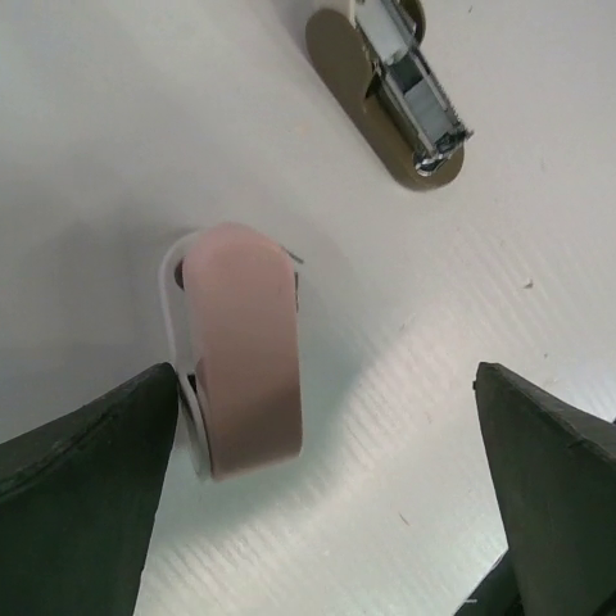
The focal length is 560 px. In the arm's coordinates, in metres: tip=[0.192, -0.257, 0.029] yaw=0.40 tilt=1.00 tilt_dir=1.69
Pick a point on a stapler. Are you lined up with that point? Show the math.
Stapler: at (365, 32)
Spot straight below the gripper: (298, 373)
Offset right in the image ≈ 0.011 m
Offset up in the image ≈ 0.098 m
Image right, in the arm's axes = (cos(yaw), sin(yaw)) = (cos(0.40), sin(0.40)) = (0.921, 0.389)
Image up, in the arm's axes = (-sin(yaw), cos(yaw)) = (-0.389, 0.921)
Move = offset right × image right + offset up × image up = 0.011 × (0.921, 0.389) + 0.098 × (-0.389, 0.921) = (-0.028, 0.095) m
New position = tip + move = (0.192, -0.257) + (-0.028, 0.095) = (0.164, -0.162) m
Distance to move = √((-0.028)² + 0.095²) = 0.099 m
Lined up (within 0.02 m)? 0.099 ≥ 0.02, so no
